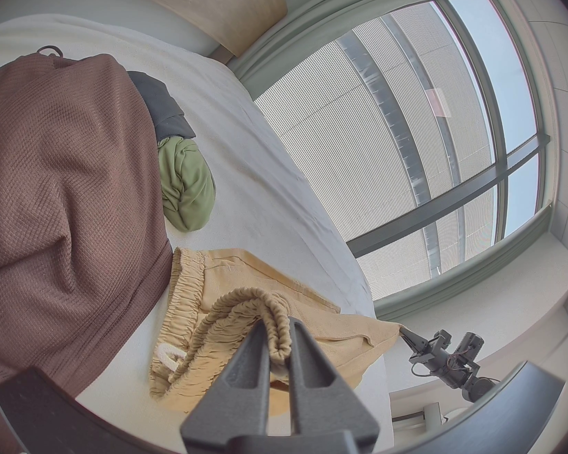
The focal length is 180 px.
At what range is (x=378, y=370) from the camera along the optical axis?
68.0 centimetres

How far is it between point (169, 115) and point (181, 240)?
16.6cm

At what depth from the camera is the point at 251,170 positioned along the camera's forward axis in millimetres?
424

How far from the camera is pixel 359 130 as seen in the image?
1.032 meters

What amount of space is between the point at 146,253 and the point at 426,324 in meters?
2.328

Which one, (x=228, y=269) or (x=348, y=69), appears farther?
(x=348, y=69)

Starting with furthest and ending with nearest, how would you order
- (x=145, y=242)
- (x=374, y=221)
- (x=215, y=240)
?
(x=374, y=221)
(x=215, y=240)
(x=145, y=242)

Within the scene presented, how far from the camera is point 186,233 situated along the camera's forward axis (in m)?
0.210

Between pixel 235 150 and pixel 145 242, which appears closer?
pixel 145 242

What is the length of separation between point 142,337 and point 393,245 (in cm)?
165.2

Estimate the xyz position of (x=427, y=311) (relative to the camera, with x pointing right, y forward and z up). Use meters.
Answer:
(1.574, 1.523, -0.919)

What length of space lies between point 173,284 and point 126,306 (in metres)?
0.052

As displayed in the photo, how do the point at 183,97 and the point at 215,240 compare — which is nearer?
the point at 215,240

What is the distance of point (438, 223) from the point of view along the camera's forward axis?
124.7cm

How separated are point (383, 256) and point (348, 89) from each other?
1.319 m

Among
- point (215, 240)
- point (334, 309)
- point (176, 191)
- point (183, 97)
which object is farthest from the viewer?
point (334, 309)

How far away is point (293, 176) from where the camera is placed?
805mm

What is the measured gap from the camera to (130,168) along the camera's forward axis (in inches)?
5.13

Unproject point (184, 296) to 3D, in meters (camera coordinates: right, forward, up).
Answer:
(-0.091, 0.145, -0.065)

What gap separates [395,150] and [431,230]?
772 mm

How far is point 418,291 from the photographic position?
1.444m

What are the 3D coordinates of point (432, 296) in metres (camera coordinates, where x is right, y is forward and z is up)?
(1.560, 1.479, -0.721)

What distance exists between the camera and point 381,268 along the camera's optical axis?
1.520 m
